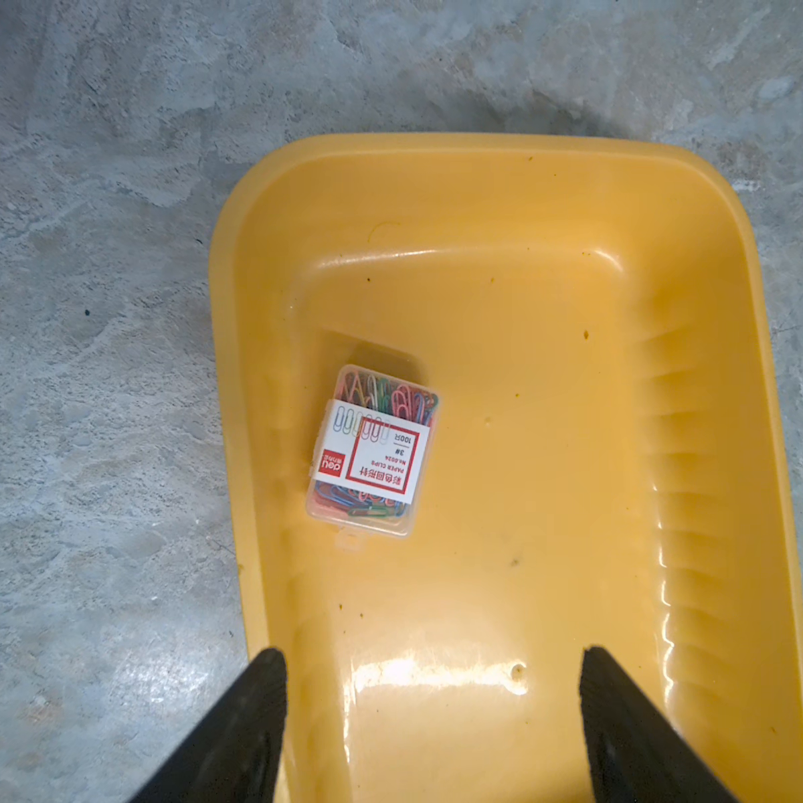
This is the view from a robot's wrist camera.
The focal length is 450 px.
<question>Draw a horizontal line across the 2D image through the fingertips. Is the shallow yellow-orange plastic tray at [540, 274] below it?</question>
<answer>No.</answer>
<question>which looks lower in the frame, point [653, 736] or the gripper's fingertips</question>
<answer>Point [653, 736].</answer>
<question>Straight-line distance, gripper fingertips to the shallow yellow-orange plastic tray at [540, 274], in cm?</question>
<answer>~22 cm.</answer>
